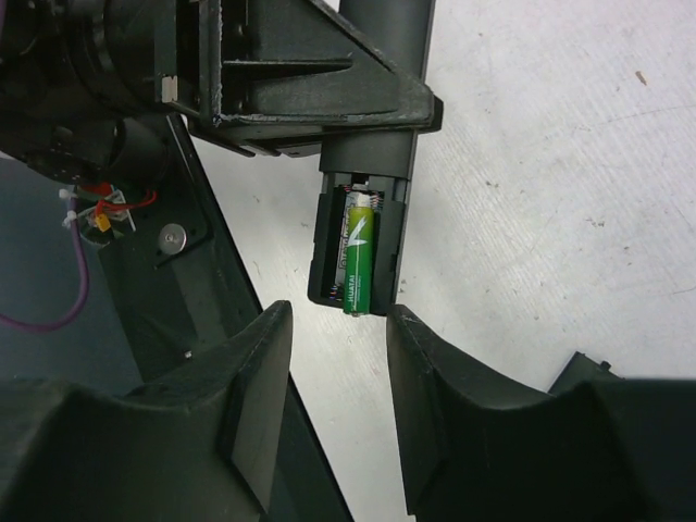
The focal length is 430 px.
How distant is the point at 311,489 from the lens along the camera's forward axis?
1.124 ft

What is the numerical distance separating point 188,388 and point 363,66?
13.3 cm

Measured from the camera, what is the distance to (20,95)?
20.7cm

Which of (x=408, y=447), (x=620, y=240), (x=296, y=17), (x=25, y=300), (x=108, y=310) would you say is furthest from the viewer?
(x=25, y=300)

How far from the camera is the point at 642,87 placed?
0.312m

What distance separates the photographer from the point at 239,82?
0.168 m

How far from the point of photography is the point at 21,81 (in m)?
0.201

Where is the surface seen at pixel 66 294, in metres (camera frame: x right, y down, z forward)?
(-0.282, 0.035, 0.429)

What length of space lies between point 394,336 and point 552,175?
25.8 centimetres

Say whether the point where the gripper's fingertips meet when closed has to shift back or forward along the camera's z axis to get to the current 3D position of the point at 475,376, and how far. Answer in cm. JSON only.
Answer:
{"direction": "back", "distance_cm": 6.6}

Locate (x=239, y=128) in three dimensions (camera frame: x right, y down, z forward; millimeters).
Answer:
(-41, -51, 166)

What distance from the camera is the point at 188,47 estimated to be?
16.4cm

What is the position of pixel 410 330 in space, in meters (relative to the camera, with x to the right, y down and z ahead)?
(0.017, 0.019, 0.114)

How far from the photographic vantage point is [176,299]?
1.297ft

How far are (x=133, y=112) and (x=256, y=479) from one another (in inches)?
7.45

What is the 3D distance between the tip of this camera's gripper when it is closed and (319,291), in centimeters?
2.9

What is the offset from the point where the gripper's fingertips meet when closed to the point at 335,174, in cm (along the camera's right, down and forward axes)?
(-0.1, -5.3, 2.5)

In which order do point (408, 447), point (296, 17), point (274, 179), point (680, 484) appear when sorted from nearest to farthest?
point (680, 484)
point (408, 447)
point (296, 17)
point (274, 179)

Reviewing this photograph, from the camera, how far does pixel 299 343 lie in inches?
14.21

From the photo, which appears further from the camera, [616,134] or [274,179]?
[274,179]

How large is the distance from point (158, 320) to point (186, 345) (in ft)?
0.126

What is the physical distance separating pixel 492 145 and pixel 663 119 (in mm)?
119

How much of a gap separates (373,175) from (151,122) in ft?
1.045

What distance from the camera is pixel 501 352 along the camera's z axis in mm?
318

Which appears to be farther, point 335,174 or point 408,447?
point 335,174

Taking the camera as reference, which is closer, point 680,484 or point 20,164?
point 680,484

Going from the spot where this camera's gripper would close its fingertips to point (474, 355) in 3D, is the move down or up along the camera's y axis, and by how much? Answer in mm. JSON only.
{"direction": "down", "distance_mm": 53}
